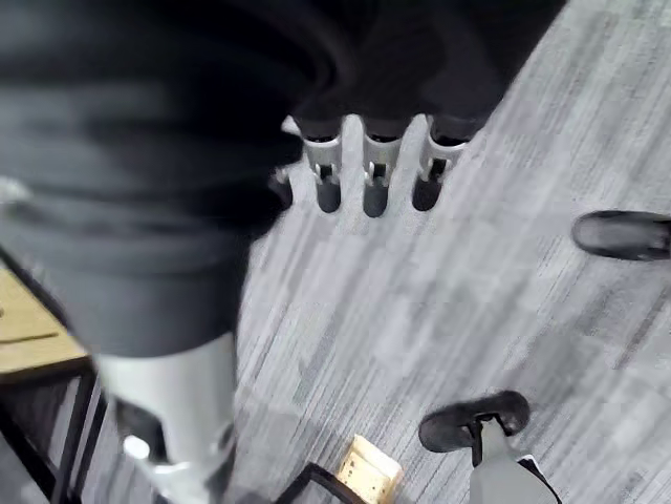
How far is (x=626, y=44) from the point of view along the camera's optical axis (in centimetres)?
49.2

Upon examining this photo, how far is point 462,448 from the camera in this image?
57.4 centimetres

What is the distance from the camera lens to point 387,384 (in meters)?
0.63

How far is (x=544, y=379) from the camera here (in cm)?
52.2

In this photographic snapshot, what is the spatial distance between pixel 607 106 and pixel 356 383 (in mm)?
650

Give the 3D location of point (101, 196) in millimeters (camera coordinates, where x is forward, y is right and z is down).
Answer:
(49, -35, -11)

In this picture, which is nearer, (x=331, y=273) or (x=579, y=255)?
(x=579, y=255)

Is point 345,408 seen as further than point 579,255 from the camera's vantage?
Yes

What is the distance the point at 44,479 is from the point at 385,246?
57.97 inches

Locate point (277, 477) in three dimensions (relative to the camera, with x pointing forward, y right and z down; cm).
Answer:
(72.0, -11.3, 48.4)

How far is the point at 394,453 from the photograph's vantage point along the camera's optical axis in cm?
62.2

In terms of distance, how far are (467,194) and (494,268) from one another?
142 mm

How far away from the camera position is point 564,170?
521 mm

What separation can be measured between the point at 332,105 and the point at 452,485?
0.70m

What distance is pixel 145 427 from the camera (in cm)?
7.3

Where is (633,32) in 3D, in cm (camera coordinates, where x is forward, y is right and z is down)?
(48.8, 49.3, -37.3)

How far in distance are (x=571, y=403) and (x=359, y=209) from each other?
0.50m

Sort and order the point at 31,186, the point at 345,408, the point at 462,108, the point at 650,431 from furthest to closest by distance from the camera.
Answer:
the point at 345,408 → the point at 650,431 → the point at 462,108 → the point at 31,186

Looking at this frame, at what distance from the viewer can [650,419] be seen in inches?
18.25

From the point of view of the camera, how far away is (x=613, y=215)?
0.48m

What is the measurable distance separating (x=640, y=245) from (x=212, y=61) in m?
0.60

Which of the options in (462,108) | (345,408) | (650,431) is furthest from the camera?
(345,408)

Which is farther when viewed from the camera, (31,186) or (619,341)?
(619,341)
